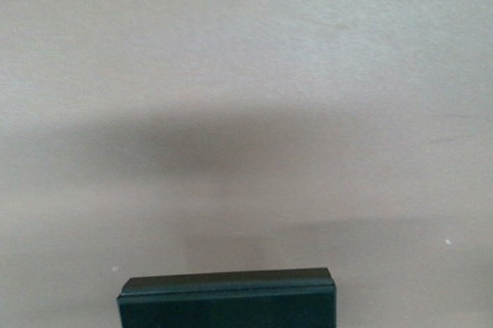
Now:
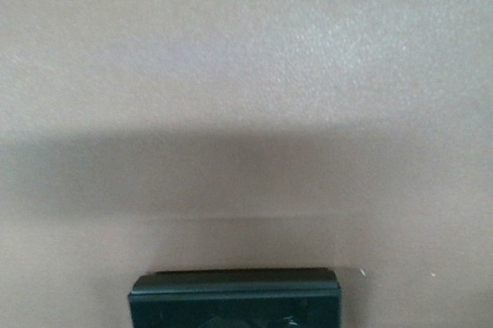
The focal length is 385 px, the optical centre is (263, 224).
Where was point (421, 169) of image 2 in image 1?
[492, 171]
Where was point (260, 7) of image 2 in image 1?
[387, 68]
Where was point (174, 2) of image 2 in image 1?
[328, 67]
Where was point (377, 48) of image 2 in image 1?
[465, 92]
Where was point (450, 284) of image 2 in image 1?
out of view
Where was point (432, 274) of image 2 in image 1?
out of view
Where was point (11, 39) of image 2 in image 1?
[215, 96]
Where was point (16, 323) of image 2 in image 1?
hidden
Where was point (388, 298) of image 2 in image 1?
[466, 259]
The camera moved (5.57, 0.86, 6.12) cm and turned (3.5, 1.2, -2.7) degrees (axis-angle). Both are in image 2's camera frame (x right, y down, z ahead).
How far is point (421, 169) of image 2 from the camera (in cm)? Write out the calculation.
Same point in image 1: (492, 171)
Lens distortion: small
Corrected for the turn = (492, 171) rotated by (-3.5, -1.2, 2.7) degrees = (482, 206)
Disparity in x = 482 - 421 = 61 px
Pixels from centre = 482 - 263 = 219 px
Depth = (focal length * move right - pixels from centre * move ahead) / disparity = (385 * 5.57 - 219 * 6.12) / 61 = (2144.45 - 1340.28) / 61 = 804.17 / 61 = 13.2 cm
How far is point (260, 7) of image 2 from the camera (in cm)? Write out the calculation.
Same point in image 1: (387, 68)
Lens distortion: small
Corrected for the turn = (387, 68) rotated by (-3.5, -1.2, 2.7) degrees = (382, 101)
Disparity in x = 382 - 260 = 122 px
Pixels from centre = 382 - 263 = 119 px
Depth = (focal length * move right - pixels from centre * move ahead) / disparity = (385 * 5.57 - 119 * 6.12) / 122 = (2144.45 - 728.28) / 122 = 1416.17 / 122 = 11.6 cm
